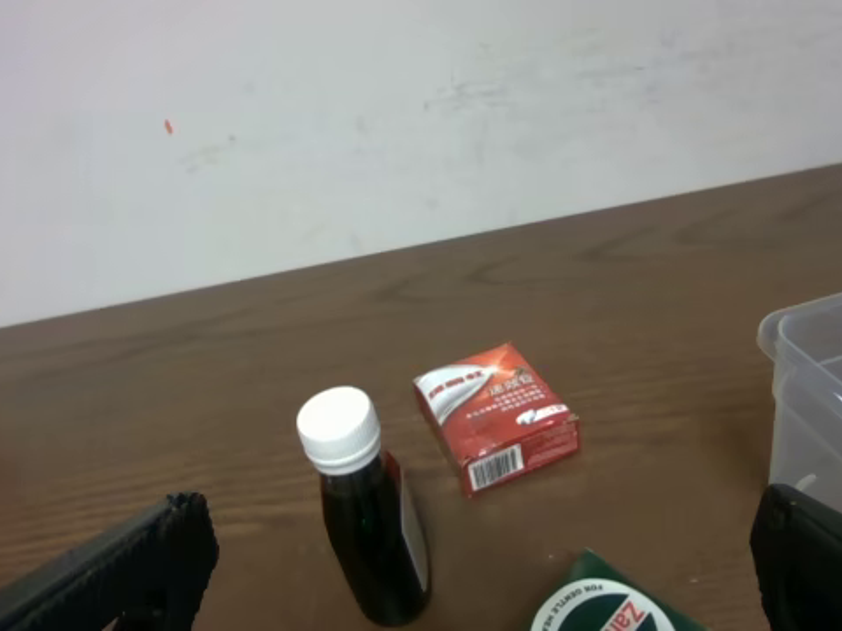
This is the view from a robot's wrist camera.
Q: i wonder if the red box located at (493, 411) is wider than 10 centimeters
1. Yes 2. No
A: 2.
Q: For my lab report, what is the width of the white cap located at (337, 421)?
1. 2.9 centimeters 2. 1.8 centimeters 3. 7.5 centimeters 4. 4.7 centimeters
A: 1.
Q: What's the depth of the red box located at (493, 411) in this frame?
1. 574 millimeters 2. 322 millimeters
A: 2.
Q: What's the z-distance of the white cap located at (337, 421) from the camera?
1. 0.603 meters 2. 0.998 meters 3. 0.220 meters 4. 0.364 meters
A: 3.
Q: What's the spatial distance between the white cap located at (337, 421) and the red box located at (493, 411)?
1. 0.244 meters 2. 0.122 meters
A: 2.
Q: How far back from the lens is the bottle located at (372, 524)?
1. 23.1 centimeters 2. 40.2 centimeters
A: 1.
